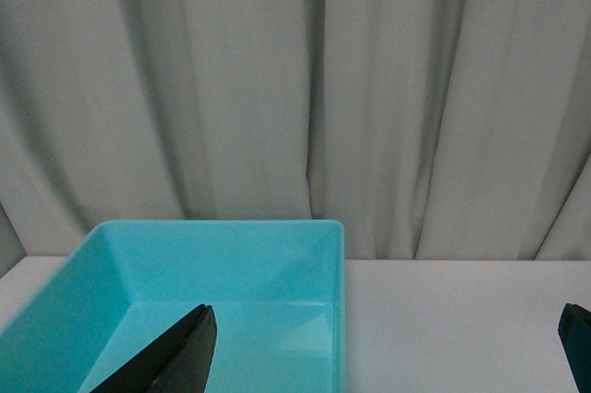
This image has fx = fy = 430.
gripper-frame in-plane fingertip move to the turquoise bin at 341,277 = 1.0cm to the left, 15.0cm down
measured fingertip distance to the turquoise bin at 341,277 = 25.4cm
